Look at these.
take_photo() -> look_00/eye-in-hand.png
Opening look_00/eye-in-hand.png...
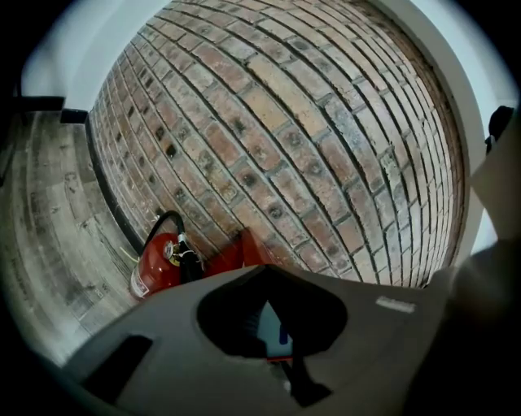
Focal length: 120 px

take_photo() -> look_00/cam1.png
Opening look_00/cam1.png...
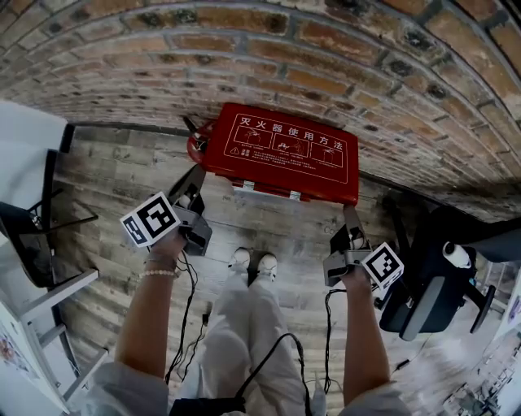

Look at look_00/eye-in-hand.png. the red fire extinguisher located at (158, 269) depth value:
7 in
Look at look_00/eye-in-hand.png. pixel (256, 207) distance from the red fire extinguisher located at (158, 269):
10 in
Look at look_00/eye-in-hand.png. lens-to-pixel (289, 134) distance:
9 in
